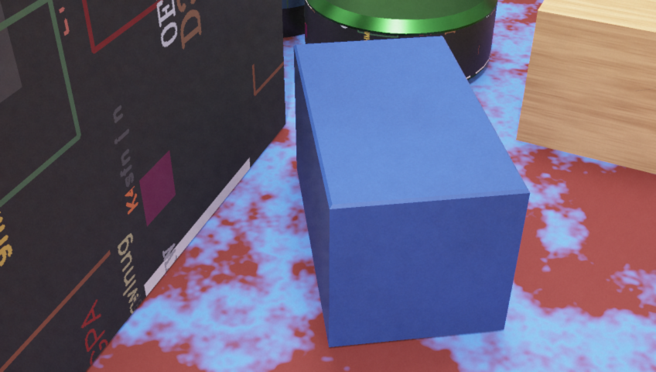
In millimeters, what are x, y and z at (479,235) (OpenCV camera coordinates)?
(40, 13, 211)

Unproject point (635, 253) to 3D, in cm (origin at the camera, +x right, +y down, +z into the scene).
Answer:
(10.0, 2.2, 26.2)

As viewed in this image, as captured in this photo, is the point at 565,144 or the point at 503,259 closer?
the point at 503,259

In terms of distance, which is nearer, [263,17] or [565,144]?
[263,17]

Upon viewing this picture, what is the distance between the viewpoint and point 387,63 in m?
0.258

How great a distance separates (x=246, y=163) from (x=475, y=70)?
0.377 feet

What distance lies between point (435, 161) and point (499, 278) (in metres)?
0.038

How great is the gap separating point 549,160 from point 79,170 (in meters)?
0.180

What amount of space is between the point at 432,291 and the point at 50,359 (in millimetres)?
102

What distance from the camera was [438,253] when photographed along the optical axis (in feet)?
0.696

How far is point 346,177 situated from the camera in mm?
208

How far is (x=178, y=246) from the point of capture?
25.7 centimetres

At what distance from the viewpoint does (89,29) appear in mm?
189

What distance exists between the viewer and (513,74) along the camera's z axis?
359 millimetres

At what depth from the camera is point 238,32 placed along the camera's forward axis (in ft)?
0.867

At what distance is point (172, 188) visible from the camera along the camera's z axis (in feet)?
0.804

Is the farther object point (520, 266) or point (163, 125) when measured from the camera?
point (520, 266)
